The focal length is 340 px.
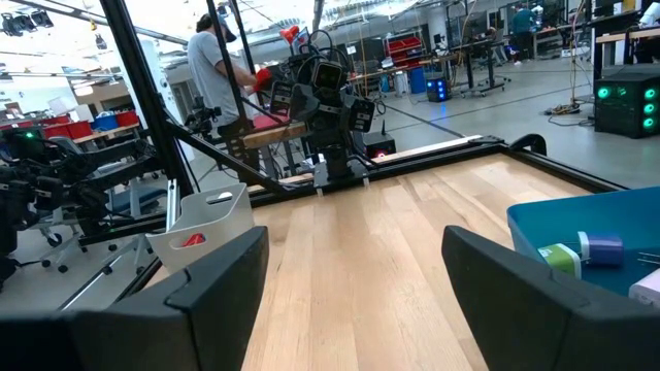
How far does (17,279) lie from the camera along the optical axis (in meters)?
2.860

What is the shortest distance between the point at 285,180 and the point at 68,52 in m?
5.170

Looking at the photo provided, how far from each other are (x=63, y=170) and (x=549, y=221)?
34.99 inches

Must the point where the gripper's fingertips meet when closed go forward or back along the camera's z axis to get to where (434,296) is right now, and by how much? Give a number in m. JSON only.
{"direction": "forward", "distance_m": 0.256}

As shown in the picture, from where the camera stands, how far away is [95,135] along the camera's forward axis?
436.2cm

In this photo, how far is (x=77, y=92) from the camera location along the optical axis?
4686 mm

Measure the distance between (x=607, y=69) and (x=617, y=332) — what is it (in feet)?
13.586

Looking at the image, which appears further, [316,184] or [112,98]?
[112,98]

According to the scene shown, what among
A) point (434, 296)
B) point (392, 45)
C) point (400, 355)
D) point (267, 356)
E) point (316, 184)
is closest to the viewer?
point (400, 355)

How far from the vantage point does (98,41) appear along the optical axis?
178.04 inches

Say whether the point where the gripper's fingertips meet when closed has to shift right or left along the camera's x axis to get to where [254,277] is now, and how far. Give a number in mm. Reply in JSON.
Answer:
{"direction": "left", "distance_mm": 31}

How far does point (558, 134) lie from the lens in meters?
3.311

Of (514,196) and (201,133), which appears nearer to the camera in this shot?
(514,196)

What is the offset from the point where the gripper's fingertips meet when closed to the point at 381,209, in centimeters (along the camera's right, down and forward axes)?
(8.5, 3.1, 50.3)

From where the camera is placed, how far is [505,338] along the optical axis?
0.248 ft

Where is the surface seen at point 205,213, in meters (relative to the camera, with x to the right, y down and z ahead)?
(-0.253, 0.064, 0.691)

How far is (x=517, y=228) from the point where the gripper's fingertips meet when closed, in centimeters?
29.7

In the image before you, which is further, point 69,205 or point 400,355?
point 69,205

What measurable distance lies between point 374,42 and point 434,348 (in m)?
5.712

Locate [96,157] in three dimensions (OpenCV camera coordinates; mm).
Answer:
(-523, -57, 749)

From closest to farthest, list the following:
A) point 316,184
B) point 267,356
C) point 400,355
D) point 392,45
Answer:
1. point 400,355
2. point 267,356
3. point 316,184
4. point 392,45

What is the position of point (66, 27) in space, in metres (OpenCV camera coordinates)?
(-3.426, -2.033, 4.348)

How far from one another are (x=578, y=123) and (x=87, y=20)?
19.775 feet

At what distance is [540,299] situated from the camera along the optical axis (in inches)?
2.53

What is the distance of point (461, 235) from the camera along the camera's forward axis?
95mm

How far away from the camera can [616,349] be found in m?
0.050

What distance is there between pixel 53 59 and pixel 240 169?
5.303 meters
